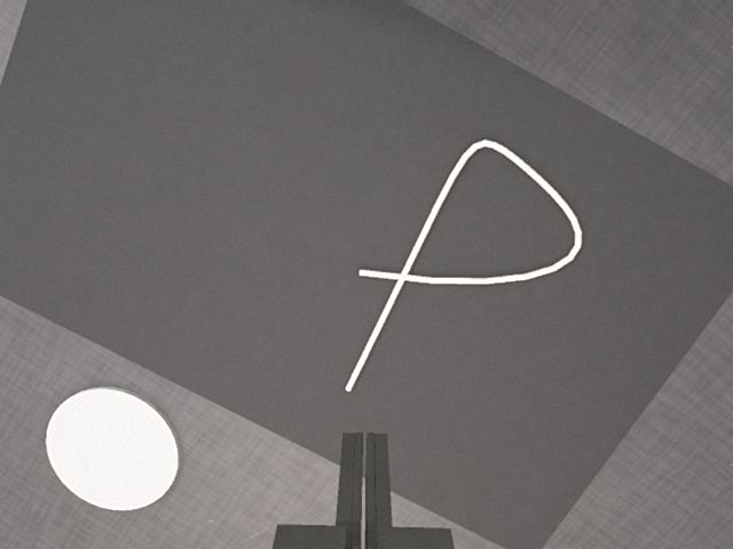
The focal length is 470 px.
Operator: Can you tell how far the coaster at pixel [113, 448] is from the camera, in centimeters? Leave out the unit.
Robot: 35.0
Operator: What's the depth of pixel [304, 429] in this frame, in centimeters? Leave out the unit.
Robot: 34.2
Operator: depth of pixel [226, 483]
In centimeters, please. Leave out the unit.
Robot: 35.6
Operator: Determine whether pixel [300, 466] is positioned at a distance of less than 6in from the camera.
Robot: No
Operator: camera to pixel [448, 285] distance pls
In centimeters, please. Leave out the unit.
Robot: 31.3
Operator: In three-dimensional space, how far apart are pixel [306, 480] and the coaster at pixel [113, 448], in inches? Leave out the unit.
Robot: 5.7
